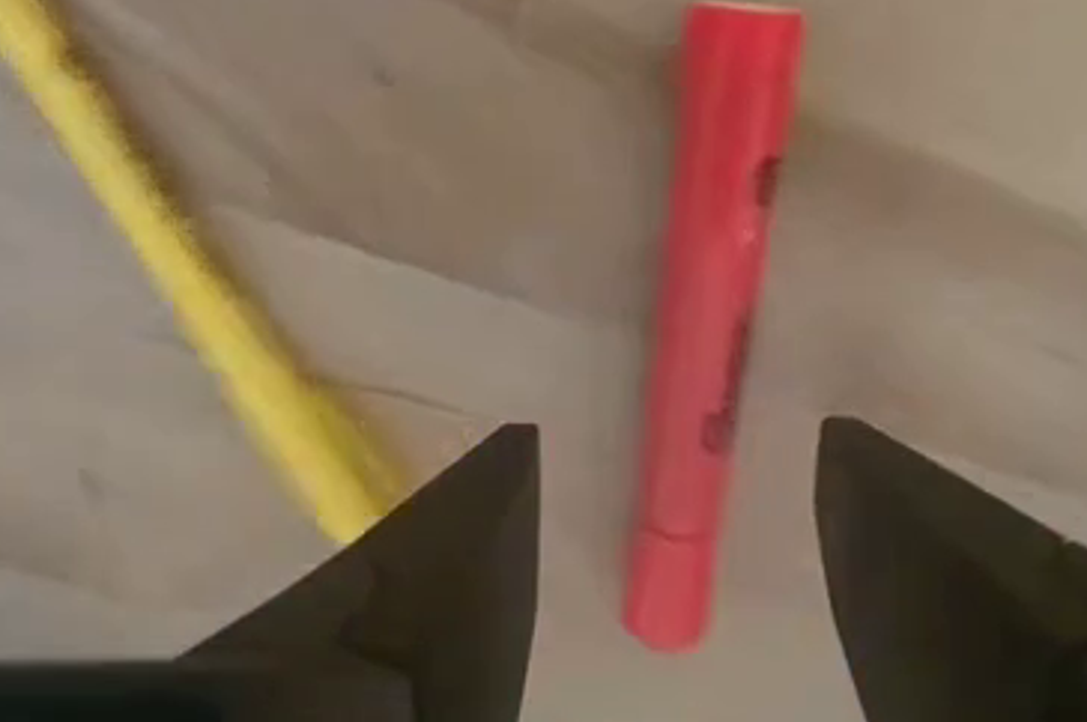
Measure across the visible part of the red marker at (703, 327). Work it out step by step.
Real size: about 1.6 cm
Edges: (653, 322), (748, 332)
Apparent size = sqrt((748 - 653)^2 + (332 - 322)^2) = 96 px
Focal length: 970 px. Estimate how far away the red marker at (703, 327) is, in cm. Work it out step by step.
Depth = focal length * real size / apparent size = 970 * 1.6 / 96 = 16.2 cm
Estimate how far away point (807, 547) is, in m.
0.197
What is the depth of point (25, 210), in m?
0.172
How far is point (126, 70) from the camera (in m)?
0.163
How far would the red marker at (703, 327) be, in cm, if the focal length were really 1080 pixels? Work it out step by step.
Depth = focal length * real size / apparent size = 1080 * 1.6 / 96 = 18.0 cm
